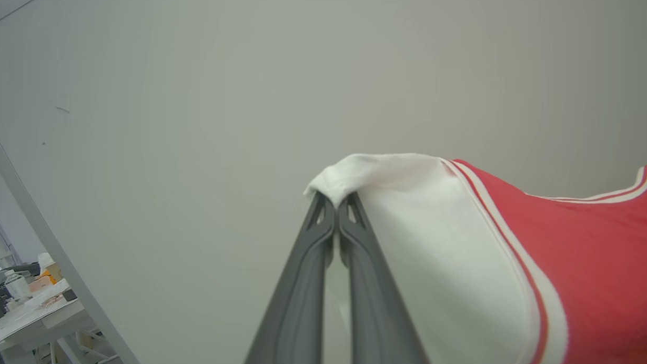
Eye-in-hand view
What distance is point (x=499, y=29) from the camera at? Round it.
Depth: 39cm.
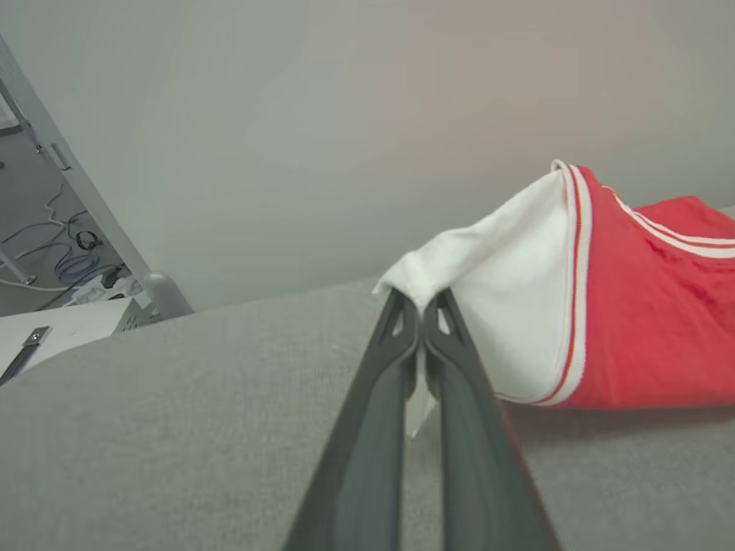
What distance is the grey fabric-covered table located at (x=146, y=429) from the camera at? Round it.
Depth: 25cm.
